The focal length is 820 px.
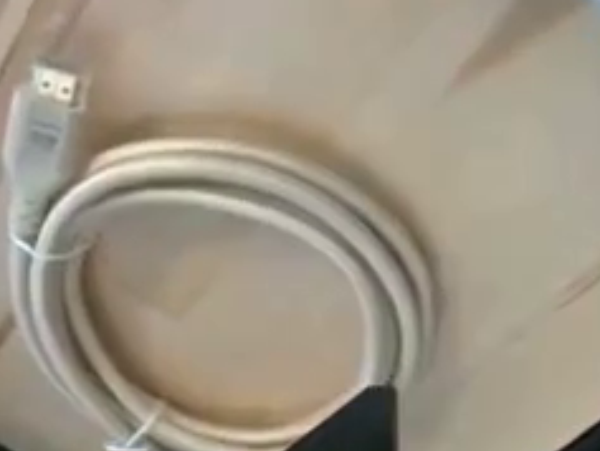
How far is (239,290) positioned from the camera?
285 millimetres

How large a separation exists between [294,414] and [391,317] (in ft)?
0.230

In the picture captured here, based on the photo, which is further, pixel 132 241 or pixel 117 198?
pixel 132 241

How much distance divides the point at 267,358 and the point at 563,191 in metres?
0.122

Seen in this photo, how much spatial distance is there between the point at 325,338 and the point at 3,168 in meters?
0.117

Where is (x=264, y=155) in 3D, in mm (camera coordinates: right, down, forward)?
(-9, -20, 250)

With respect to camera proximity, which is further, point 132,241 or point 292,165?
point 132,241

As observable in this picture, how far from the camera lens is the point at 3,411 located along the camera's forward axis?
0.343 meters

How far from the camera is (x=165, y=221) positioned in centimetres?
27.5

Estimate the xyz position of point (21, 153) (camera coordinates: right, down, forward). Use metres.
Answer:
(-0.080, -0.021, 0.261)

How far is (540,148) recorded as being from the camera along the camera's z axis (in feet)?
0.781

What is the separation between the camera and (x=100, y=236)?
0.280 metres

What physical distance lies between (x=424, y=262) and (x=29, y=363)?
15.9cm

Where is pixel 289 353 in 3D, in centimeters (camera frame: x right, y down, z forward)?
(-0.3, 4.6, 29.5)

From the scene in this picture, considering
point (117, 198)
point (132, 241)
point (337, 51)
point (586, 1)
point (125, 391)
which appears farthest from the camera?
point (125, 391)

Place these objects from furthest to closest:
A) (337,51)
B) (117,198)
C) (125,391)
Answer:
1. (125,391)
2. (117,198)
3. (337,51)

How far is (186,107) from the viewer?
0.840 feet

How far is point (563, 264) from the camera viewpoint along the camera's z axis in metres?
0.256

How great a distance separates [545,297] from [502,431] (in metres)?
0.065

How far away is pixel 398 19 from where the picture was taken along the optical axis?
0.228m

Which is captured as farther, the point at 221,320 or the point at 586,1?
the point at 221,320

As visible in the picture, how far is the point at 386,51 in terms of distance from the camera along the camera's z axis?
234mm

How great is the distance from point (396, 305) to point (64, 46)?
0.124 metres
